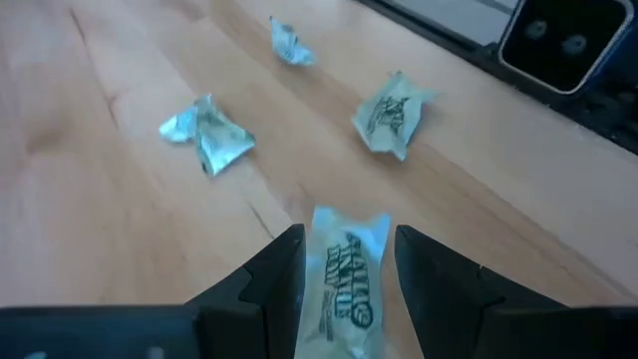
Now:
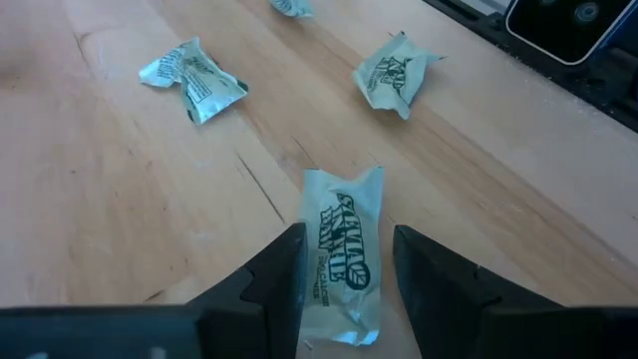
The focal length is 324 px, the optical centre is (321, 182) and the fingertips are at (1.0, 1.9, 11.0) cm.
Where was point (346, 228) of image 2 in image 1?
[354, 268]
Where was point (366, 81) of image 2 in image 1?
[365, 124]
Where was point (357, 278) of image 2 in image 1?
[362, 317]
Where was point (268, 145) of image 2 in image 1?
[275, 191]
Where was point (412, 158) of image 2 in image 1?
[411, 197]
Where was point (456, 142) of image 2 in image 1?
[454, 178]
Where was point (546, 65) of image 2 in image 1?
[543, 93]
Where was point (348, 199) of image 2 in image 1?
[356, 240]
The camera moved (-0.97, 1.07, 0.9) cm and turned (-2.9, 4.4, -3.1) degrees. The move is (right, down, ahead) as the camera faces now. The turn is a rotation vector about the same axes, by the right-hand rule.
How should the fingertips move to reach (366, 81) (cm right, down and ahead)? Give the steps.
Same point in image 1: (365, 124)
Lens distortion: small
Without the rotation = (365, 124) rotated by (2.9, -4.4, 3.1) degrees = (344, 109)
Shift in y = 109 - 81 = 28 px
Pixels from centre = 109 - 182 = -73 px
Depth = (focal length · move down - pixels from centre · move ahead) / shift = (324 · 1.07 - (-73) · 0.9) / 28 = (346.68 - (-65.7)) / 28 = 412.38 / 28 = 14.7 cm
Right of the camera = (x - centre x) · depth / focal length = (366 - 321) · 14.7 / 324 = 2.0 cm
Down from the camera = (y - centre y) · depth / focal length = (81 - 182) · 14.7 / 324 = -4.6 cm
Offset = (right, down, depth) - fingertips = (2.0, -4.6, 14.7) - (1.0, 1.9, 11.0) = (1.0, -6.5, 3.7) cm
Between the fingers? no
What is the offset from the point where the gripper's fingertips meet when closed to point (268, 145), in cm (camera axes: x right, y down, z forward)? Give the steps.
Same point in image 1: (275, 191)
Lens distortion: small
Without the rotation = (275, 191) rotated by (2.9, -4.4, 3.1) degrees = (249, 171)
Shift in y = 171 - 145 = 26 px
Pixels from centre = 171 - 182 = -11 px
Depth = (focal length · move down - pixels from centre · move ahead) / shift = (324 · 1.07 - (-11) · 0.9) / 26 = (346.68 - (-9.9)) / 26 = 356.58 / 26 = 13.7 cm
Right of the camera = (x - centre x) · depth / focal length = (268 - 321) · 13.7 / 324 = -2.2 cm
Down from the camera = (y - centre y) · depth / focal length = (145 - 182) · 13.7 / 324 = -1.6 cm
Offset = (right, down, depth) - fingertips = (-2.2, -1.6, 13.7) - (1.0, 1.9, 11.0) = (-3.2, -3.5, 2.7) cm
Between the fingers? no
